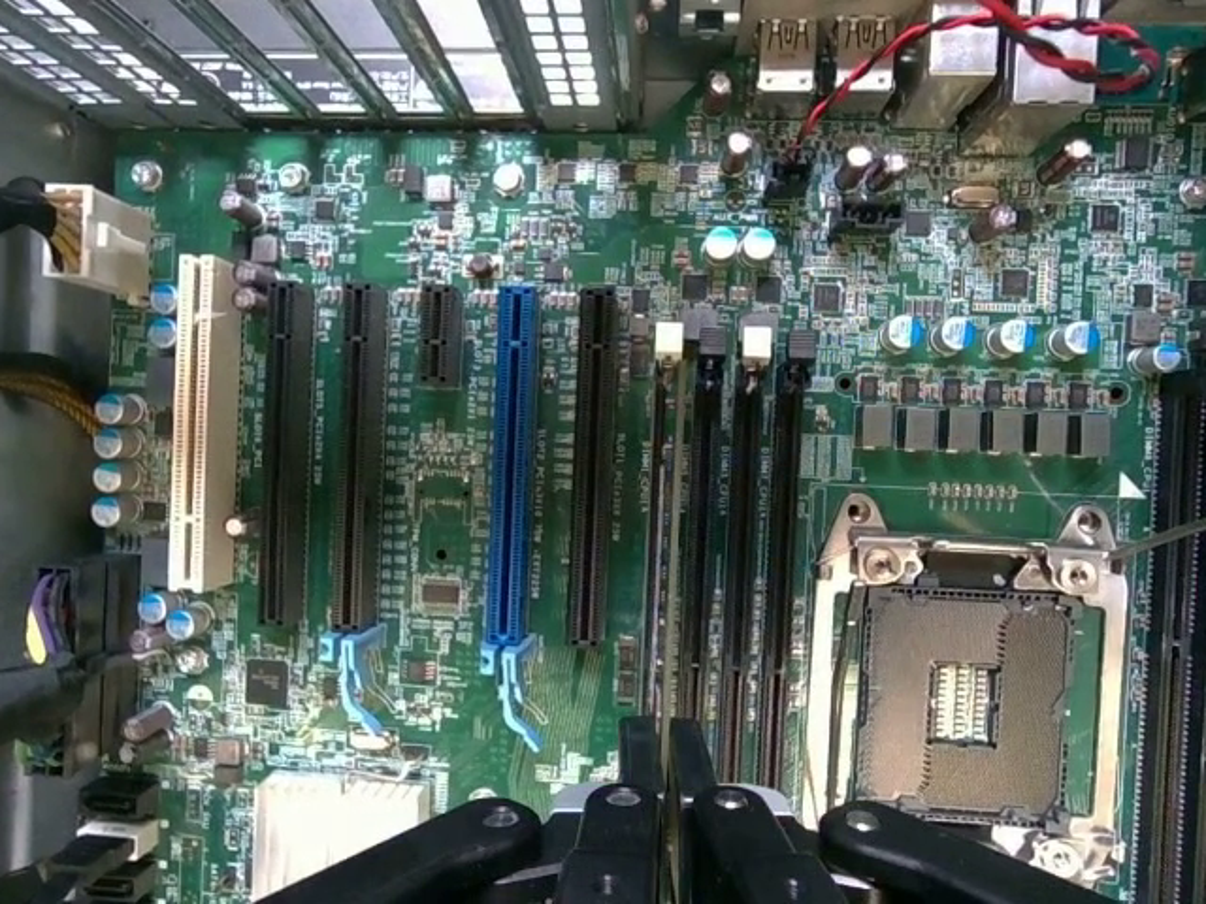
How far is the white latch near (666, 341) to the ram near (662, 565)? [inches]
I get 2.3 inches.
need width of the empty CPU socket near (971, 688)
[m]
Somewhere near 0.050 meters.
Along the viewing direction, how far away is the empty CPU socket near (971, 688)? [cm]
Maybe 18.6 centimeters.
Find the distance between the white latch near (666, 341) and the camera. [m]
About 0.174 meters from the camera.
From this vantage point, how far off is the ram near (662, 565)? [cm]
19.1 centimeters.
